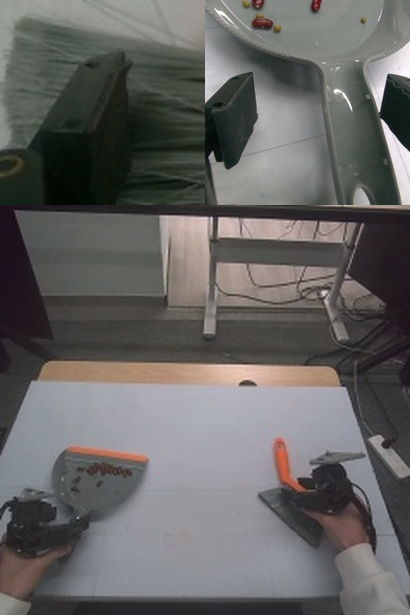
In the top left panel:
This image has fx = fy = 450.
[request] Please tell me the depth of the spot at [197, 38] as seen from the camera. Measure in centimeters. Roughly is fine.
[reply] about 13 cm
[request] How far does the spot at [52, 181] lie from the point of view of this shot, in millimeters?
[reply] about 74 mm
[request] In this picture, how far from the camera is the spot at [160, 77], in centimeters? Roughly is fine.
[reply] about 11 cm
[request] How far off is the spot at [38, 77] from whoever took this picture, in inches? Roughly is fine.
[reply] about 5 in
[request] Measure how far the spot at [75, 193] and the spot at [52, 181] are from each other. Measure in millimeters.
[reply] about 4 mm
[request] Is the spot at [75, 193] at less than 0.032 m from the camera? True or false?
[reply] false
